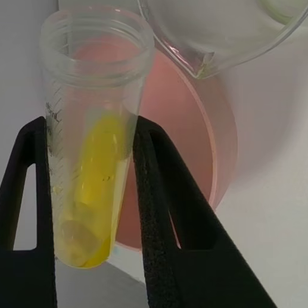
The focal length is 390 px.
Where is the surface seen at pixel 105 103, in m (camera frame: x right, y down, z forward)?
(-0.014, -0.014, 0.107)

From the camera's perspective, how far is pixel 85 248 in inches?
5.56

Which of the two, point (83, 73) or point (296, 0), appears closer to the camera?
point (83, 73)

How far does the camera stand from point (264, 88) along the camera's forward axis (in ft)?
0.904

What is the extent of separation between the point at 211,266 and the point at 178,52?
0.127 m

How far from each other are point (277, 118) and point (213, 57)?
0.113 meters

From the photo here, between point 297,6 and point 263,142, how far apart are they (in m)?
0.089

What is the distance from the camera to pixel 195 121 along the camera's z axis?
29.6 centimetres

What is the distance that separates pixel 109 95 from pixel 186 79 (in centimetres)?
11.6

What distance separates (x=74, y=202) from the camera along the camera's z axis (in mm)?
128

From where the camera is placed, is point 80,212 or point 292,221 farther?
point 292,221

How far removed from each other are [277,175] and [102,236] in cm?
17.9

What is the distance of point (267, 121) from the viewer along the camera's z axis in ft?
0.925

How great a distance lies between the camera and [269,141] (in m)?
0.285

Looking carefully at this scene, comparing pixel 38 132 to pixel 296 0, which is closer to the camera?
pixel 38 132

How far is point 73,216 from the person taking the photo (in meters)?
0.132

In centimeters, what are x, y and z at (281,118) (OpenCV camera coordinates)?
(7.9, -2.3, 27.5)

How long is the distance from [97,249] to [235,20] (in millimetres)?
188

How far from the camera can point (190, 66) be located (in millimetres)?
183

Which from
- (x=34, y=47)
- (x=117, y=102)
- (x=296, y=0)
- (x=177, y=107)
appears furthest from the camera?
(x=34, y=47)

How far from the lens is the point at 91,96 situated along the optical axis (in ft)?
0.340

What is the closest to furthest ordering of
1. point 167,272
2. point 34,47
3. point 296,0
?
point 167,272 → point 296,0 → point 34,47

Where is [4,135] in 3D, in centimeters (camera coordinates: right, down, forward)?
(-13.9, -1.7, 34.0)
